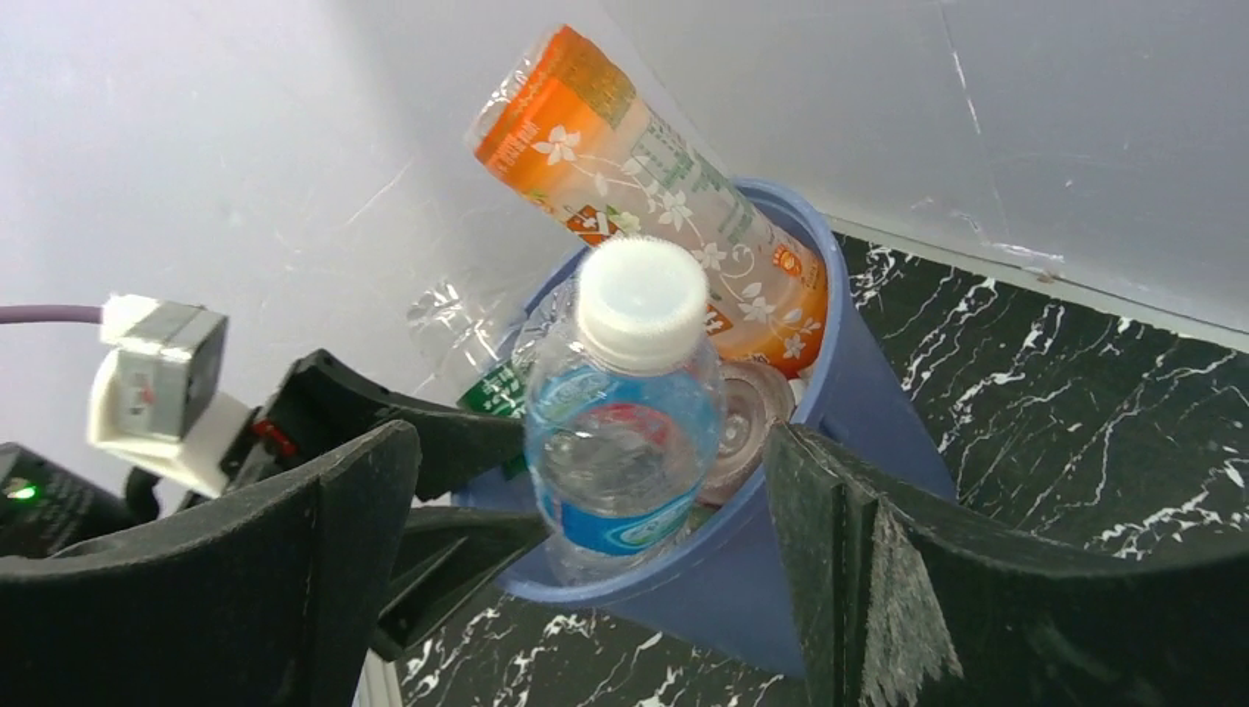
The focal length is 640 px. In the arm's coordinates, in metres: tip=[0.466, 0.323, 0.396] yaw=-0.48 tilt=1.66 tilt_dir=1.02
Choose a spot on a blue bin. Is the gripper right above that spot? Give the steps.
Blue bin: pixel (709, 595)
Spot straight below the gripper: below the picture
Error right in the picture ~ -0.059 m
Error up in the picture ~ 0.033 m
Picture right, in the arm's axes = (cos(yaw), sin(yaw)) = (cos(-0.48), sin(-0.48)) = (0.887, -0.462)
Picture up, in the arm's axes = (-sin(yaw), cos(yaw)) = (0.462, 0.887)
Move = error right * picture right + error up * picture up = -0.059 * (0.887, -0.462) + 0.033 * (0.462, 0.887) = (-0.037, 0.057) m
New position = tip + move = (0.466, 0.323) + (-0.037, 0.057) = (0.429, 0.380) m
Distance to move = sqrt((-0.037)**2 + 0.057**2) = 0.068 m
Lined up (within 0.02 m)? 0.068 >= 0.02, so no
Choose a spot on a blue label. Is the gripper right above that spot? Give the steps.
Blue label: pixel (613, 536)
Spot straight below the gripper: below the picture
Error right in the picture ~ -0.049 m
Error up in the picture ~ 0.023 m
Picture right, in the arm's axes = (cos(yaw), sin(yaw)) = (cos(-0.48), sin(-0.48)) = (0.887, -0.462)
Picture up, in the arm's axes = (-sin(yaw), cos(yaw)) = (0.462, 0.887)
Move = error right * picture right + error up * picture up = -0.049 * (0.887, -0.462) + 0.023 * (0.462, 0.887) = (-0.033, 0.043) m
New position = tip + move = (0.466, 0.323) + (-0.033, 0.043) = (0.433, 0.366) m
Distance to move = sqrt((-0.033)**2 + 0.043**2) = 0.054 m
Lined up (within 0.02 m)? 0.054 >= 0.02, so no
